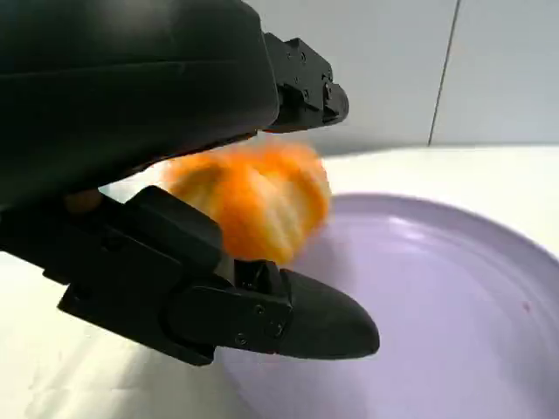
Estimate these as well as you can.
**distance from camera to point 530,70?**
I'd say 354 mm.

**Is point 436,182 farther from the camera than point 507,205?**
yep

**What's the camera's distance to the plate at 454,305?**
The camera is 197 mm from the plate at 454,305.

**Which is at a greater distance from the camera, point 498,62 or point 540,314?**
Point 498,62.

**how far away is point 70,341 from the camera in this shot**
192 mm or so.

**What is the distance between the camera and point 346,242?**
The camera is 254 mm from point 346,242.

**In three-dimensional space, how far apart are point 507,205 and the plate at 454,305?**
They're about 143 mm apart.

